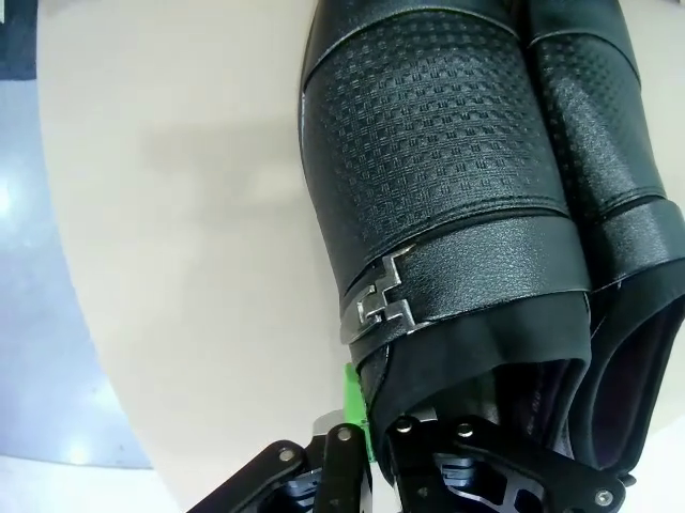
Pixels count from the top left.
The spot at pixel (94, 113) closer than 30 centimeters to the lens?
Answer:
yes
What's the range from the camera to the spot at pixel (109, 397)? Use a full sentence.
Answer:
The camera depth at the spot at pixel (109, 397) is 115.3 centimeters.
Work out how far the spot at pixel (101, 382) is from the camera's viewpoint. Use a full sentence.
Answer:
The spot at pixel (101, 382) appears at a camera distance of 112.8 centimeters.
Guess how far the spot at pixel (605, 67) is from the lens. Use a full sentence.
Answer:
The spot at pixel (605, 67) has a depth from the camera of 12.1 centimeters.
